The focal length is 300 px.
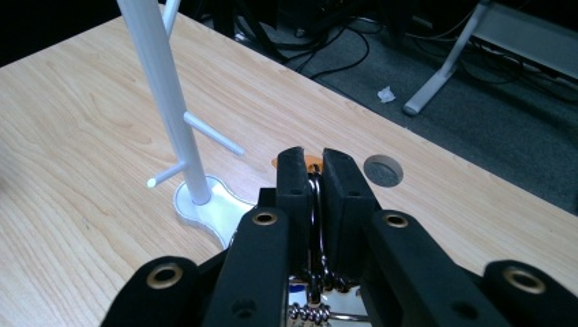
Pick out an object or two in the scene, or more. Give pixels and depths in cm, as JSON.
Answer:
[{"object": "stand", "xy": [164, 89], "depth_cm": 19.6}]

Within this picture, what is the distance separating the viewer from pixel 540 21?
1.122 m

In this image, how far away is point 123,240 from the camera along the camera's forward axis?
0.993 feet

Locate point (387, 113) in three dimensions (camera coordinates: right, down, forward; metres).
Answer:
(0.449, -0.224, 1.340)

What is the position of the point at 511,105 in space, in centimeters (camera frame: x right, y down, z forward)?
(106.6, -27.6, 140.3)

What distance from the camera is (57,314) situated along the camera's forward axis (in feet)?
0.857

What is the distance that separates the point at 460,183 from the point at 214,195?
0.961ft

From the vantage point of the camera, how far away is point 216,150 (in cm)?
37.7

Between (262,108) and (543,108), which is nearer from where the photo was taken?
(262,108)

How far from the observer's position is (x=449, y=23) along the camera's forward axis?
65.03 inches

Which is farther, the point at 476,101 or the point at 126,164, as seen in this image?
the point at 476,101

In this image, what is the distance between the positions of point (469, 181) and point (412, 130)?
0.997m

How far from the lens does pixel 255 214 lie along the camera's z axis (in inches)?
2.96

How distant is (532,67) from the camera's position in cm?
153.1

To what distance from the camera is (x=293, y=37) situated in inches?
64.83

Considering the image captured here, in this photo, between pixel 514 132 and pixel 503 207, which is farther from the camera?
pixel 514 132

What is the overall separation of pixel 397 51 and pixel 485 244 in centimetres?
152.4

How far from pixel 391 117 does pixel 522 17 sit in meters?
0.607
